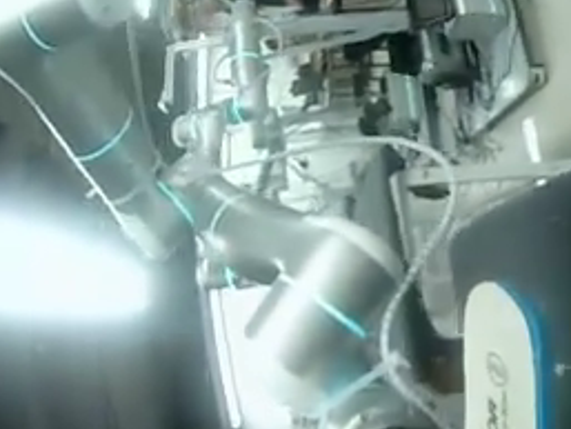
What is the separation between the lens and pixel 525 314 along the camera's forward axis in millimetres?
137

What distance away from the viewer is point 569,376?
1.236 feet

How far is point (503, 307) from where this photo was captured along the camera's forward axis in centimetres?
15.3

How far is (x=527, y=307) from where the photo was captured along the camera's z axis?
0.139 metres
